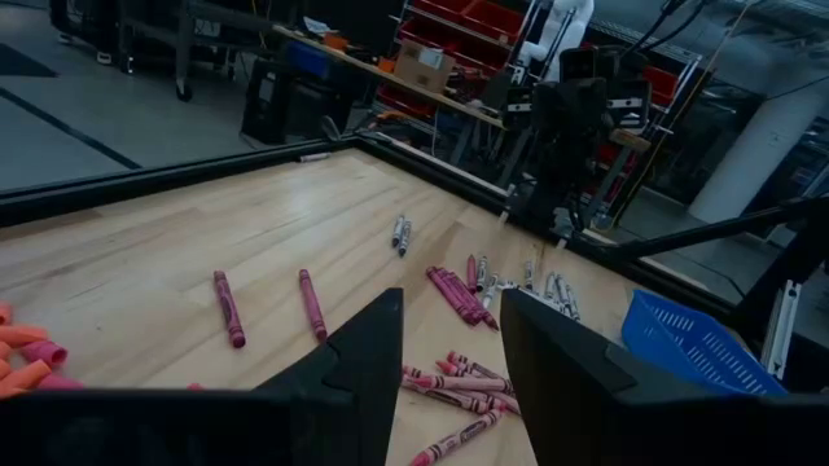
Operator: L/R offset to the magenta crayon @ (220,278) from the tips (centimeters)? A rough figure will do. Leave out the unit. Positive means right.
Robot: -17
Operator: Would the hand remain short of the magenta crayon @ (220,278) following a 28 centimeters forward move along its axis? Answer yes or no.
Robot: No
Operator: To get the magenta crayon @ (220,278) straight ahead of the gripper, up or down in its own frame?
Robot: down
